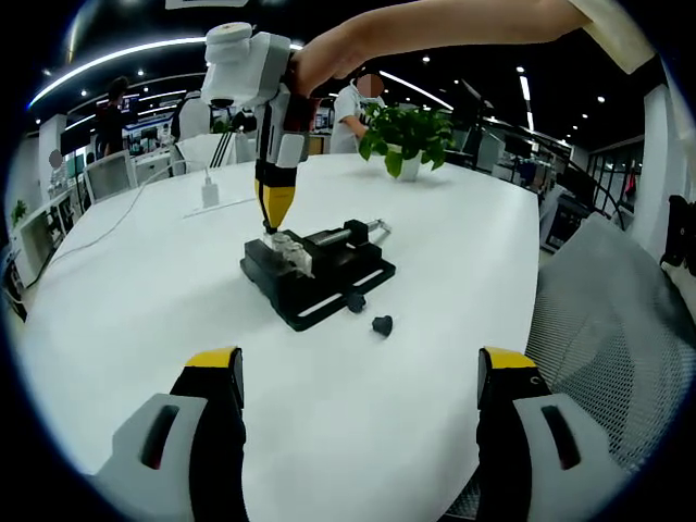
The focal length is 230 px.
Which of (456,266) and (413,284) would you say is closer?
(413,284)

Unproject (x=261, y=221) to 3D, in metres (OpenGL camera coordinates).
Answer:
(-0.170, 0.058, -0.388)

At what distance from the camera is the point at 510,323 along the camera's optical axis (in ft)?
0.70

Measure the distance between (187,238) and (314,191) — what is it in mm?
342

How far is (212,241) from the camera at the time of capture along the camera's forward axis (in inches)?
12.24

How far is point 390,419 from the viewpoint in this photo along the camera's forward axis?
0.13 meters

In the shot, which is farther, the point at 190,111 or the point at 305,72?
the point at 190,111

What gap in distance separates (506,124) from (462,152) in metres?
4.50

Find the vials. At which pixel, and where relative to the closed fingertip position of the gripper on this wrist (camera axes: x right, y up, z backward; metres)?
(287, 248), offset (-0.071, 0.063, -0.103)

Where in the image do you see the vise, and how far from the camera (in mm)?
[317,273], 223 mm

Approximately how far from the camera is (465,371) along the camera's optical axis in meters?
0.16

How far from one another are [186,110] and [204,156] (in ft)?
4.01

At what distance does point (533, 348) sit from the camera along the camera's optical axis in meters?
0.19

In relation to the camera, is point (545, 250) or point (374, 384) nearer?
point (374, 384)

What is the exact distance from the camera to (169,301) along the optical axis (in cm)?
19.0

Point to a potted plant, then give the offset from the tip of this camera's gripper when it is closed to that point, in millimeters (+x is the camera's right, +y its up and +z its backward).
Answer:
(408, 137), offset (169, 442, -567)

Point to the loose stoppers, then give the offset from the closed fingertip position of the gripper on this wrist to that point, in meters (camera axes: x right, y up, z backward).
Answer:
[381, 324], offset (0.018, -0.004, -0.079)

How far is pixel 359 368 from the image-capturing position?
16.6cm

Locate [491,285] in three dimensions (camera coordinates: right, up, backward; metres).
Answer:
(0.187, -0.045, -0.279)

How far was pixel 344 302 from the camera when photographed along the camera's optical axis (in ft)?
0.74

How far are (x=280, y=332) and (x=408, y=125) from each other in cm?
73.0
